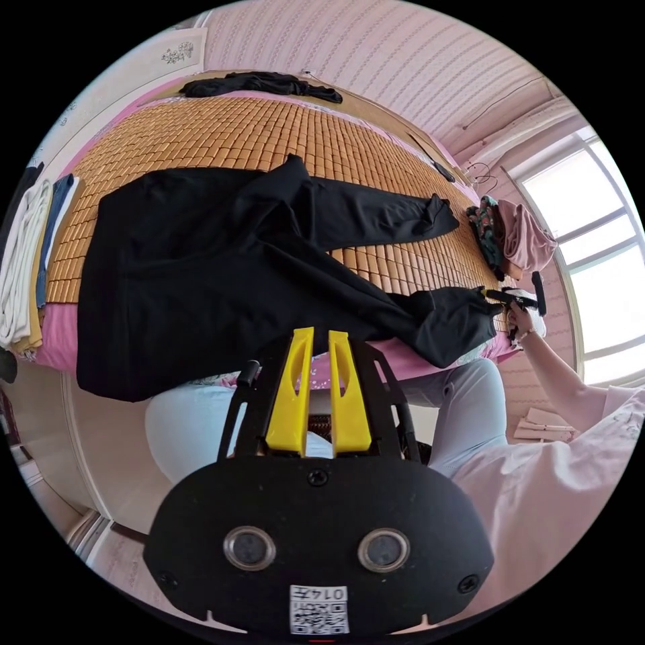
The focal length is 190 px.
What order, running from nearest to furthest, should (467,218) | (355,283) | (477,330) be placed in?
(355,283)
(477,330)
(467,218)

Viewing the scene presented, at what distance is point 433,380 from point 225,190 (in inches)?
32.01

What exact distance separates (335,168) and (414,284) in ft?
1.291

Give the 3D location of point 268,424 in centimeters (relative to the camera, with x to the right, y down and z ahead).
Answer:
(-2.2, 3.7, 6.6)

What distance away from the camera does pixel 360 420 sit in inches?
2.71

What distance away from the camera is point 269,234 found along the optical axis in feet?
0.939

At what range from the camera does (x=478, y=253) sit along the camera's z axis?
0.682 meters

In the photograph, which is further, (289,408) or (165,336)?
(165,336)

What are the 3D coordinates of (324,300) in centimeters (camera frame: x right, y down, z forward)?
(-0.4, -4.7, 31.4)

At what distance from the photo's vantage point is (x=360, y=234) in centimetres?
38.4

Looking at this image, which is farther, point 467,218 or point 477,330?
point 467,218

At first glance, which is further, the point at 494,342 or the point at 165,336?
the point at 494,342

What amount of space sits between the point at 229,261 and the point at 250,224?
73mm

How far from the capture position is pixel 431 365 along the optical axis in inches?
17.36

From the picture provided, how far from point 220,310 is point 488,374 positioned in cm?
75.3

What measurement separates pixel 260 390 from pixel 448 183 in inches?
55.28

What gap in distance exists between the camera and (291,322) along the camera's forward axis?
0.287m

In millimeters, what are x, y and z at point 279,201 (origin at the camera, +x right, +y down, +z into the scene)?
(-82, -219, 280)

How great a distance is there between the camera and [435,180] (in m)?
0.720

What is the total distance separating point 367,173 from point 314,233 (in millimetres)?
392

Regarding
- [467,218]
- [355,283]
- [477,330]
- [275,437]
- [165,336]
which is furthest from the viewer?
[467,218]

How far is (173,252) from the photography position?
234 mm

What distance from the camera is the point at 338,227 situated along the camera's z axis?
36.4 cm
